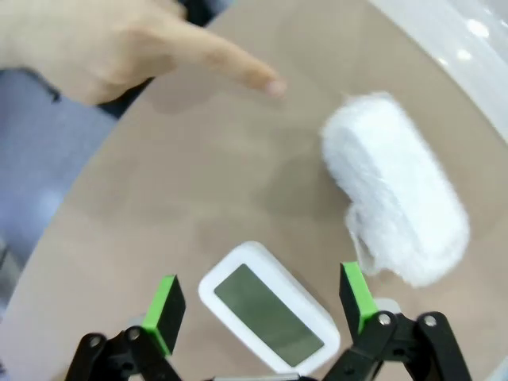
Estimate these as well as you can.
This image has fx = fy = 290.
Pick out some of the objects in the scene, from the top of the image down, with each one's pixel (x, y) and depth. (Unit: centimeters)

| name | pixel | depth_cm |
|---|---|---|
| white gauze roll | [405, 217] | 19.4 |
| white digital timer | [249, 290] | 24.5 |

